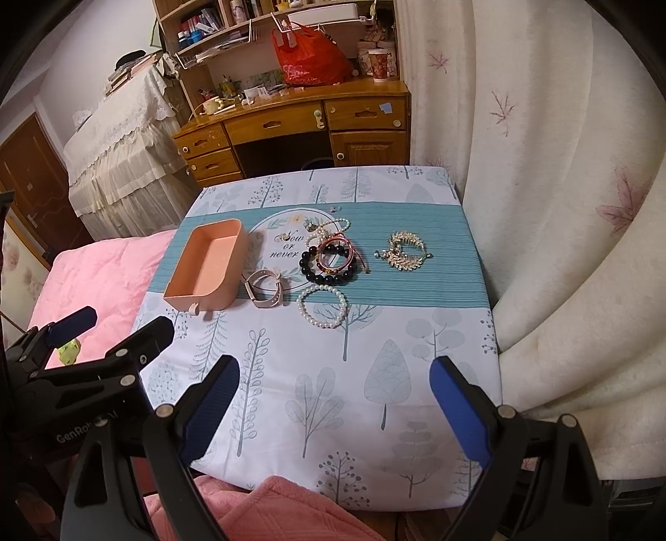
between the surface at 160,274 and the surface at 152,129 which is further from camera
The surface at 152,129
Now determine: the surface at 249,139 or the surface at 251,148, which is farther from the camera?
The surface at 251,148
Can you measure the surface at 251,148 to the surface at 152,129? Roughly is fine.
Around 63 centimeters
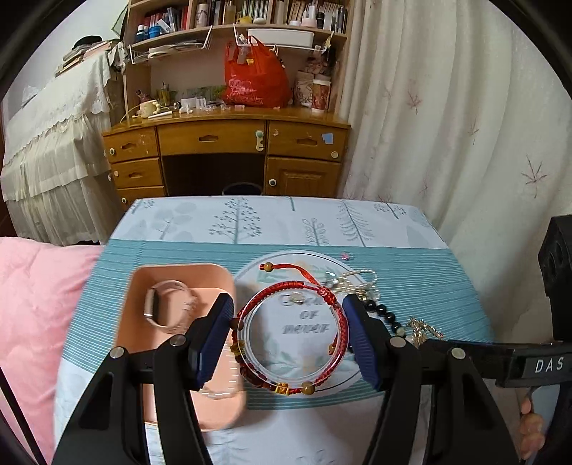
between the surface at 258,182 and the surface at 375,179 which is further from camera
The surface at 258,182
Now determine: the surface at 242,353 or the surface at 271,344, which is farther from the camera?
The surface at 271,344
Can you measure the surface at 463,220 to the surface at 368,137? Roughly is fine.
Around 49 centimeters
